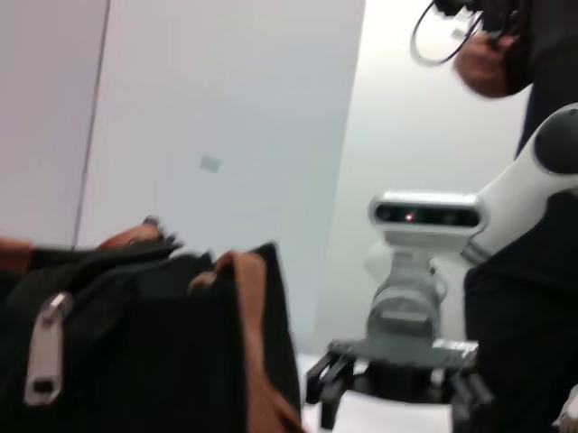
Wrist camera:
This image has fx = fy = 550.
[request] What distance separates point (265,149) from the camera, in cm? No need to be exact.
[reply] I'd estimate 87 centimeters.
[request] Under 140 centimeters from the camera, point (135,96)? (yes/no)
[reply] yes
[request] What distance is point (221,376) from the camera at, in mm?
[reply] Approximately 199 millimeters.
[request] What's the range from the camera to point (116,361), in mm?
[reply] 197 millimeters or so.
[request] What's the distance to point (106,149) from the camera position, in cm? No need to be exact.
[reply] Roughly 90 centimeters from the viewpoint.
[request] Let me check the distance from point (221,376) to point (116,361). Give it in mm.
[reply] About 38 millimeters, straight-line.
